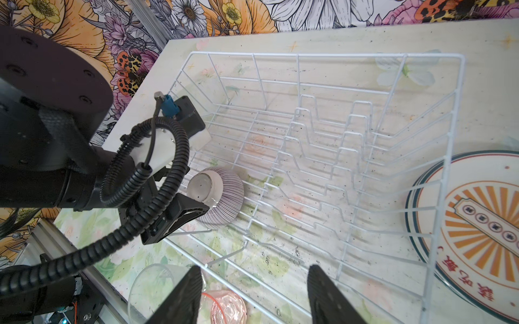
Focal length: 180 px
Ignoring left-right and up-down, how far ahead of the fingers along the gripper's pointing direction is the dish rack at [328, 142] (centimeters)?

26.7 cm.

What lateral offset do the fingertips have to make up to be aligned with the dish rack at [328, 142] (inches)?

5.7 in to the right.

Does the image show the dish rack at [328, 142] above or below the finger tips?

Above.

